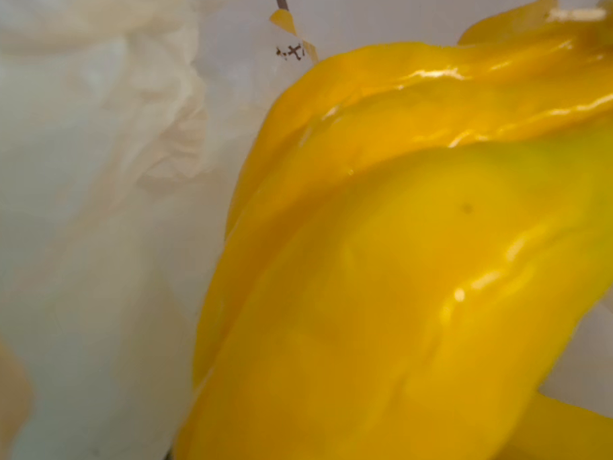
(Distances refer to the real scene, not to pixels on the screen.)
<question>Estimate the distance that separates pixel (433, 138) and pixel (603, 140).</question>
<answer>2cm</answer>
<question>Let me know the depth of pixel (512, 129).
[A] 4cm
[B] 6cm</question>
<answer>[B] 6cm</answer>
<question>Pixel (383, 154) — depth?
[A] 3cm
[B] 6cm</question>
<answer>[B] 6cm</answer>
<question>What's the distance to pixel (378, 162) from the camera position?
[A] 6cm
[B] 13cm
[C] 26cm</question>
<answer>[A] 6cm</answer>
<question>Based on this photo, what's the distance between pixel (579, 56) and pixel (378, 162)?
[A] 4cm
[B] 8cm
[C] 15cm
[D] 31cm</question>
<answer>[A] 4cm</answer>
